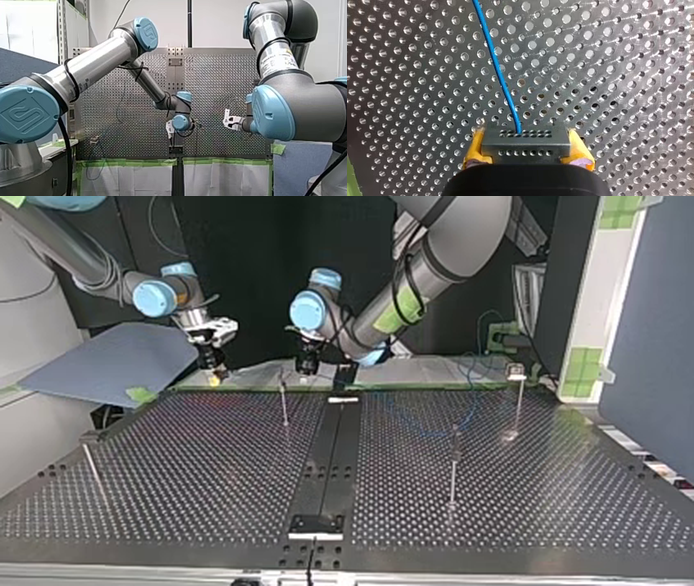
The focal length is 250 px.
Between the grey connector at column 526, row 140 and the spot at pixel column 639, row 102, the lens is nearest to the grey connector at column 526, row 140.
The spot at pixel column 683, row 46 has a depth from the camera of 25 centimeters.
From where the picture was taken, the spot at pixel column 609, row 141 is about 29 centimeters away.
